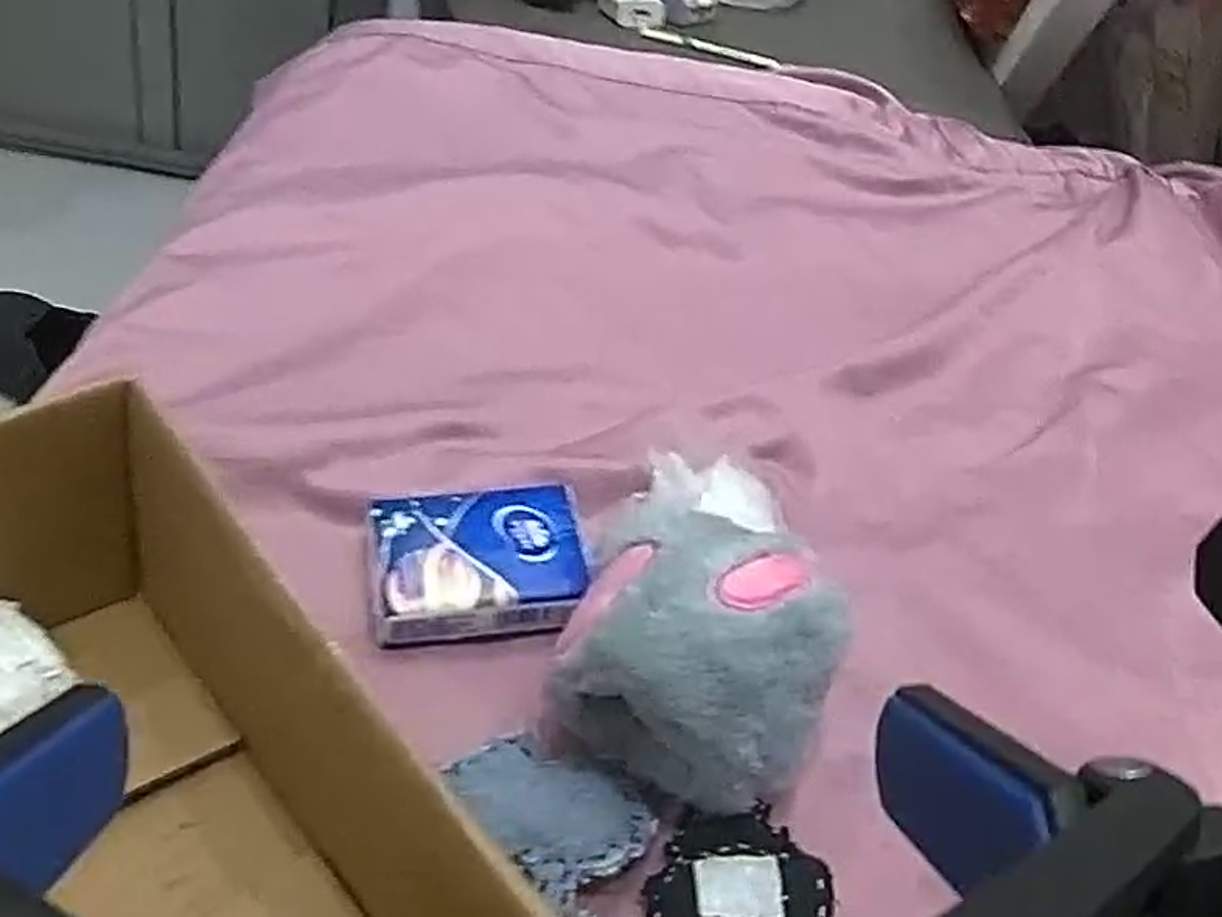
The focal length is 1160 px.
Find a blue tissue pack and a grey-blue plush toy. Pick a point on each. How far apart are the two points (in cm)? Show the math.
Blue tissue pack: at (462, 566), depth: about 38.9 cm
Grey-blue plush toy: at (705, 644), depth: about 30.5 cm
Gap across the image: about 6.9 cm
Depth gap = 38.9 - 30.5 = 8.4 cm
Straight-line distance = sqrt(gap across the image^2 + depth gap^2) = sqrt(6.9^2 + 8.4^2) = 10.9 cm
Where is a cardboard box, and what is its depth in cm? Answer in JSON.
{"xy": [282, 854], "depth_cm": 31.9}
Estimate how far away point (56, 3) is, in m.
1.357
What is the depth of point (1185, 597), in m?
0.412
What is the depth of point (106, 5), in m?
1.347
